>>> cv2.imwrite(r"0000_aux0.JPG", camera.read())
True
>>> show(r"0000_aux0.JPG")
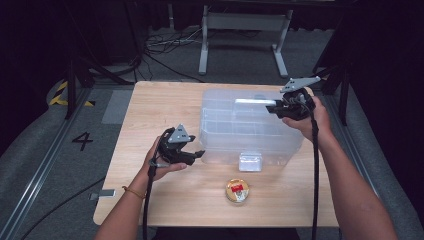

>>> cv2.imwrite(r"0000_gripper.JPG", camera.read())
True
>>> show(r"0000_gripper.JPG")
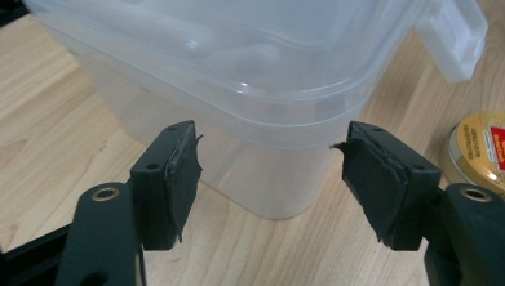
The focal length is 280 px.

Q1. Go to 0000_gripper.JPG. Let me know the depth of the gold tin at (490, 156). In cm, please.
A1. 17.6

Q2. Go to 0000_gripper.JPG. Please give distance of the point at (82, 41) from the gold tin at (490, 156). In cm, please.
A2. 24.5

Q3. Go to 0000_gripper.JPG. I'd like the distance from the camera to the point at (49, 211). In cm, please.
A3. 19.1

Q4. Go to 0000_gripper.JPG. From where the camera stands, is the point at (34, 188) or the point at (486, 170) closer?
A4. point at (486, 170)

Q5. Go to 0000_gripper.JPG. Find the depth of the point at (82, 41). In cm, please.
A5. 13.9

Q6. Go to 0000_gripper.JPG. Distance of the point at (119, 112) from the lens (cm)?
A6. 20.4

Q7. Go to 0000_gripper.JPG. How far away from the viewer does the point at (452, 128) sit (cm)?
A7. 20.1

